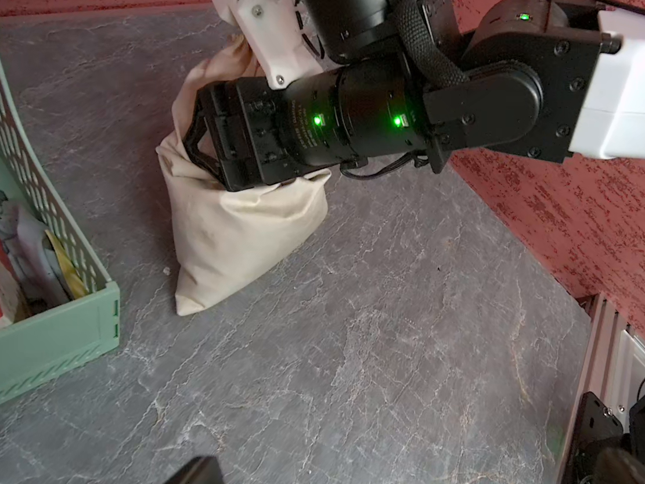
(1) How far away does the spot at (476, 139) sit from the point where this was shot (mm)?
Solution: 185 mm
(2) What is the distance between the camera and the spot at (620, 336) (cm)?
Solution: 57.2 cm
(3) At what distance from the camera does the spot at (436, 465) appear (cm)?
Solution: 36.5 cm
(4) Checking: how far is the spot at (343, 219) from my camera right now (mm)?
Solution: 486 mm
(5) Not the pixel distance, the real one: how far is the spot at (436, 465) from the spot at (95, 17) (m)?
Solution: 0.578 m
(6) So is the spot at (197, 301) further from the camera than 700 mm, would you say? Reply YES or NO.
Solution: NO
